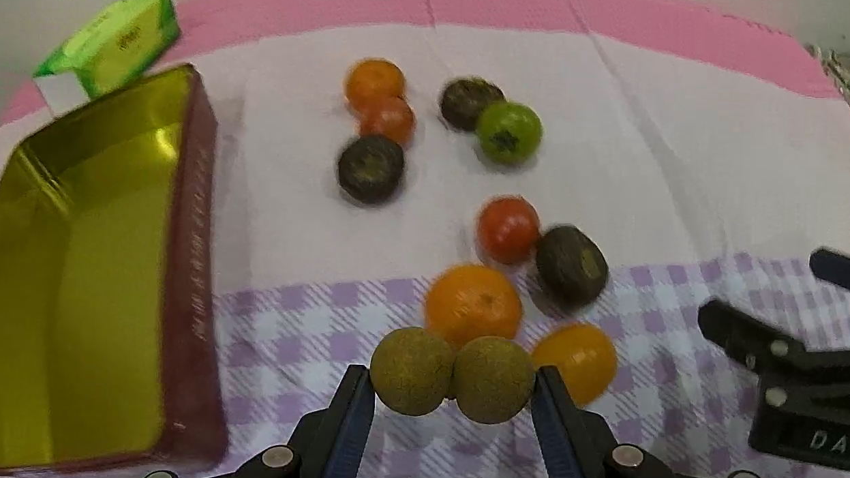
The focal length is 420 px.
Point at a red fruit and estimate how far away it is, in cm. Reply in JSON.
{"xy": [387, 118], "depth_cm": 21.9}
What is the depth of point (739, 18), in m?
0.440
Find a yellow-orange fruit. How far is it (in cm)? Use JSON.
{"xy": [577, 358], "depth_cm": 15.5}
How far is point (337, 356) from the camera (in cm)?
17.6
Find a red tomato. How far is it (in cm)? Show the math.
Pixel: (508, 229)
Opposite edges: (508, 196), (508, 267)
Size in the image = 267 - 196 = 71 px
Physical size ≈ 3.3 cm
Depth = focal length · physical size / size in the image = 420 · 3.3 / 71 = 19.5 cm
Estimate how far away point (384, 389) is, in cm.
11.0
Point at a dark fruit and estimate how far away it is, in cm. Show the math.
Pixel: (571, 266)
Opposite edges: (544, 231), (590, 305)
Size in the image = √((590 - 544)² + (305 - 231)²) = 87 px
Physical size ≈ 3.9 cm
Depth = focal length · physical size / size in the image = 420 · 3.9 / 87 = 18.8 cm
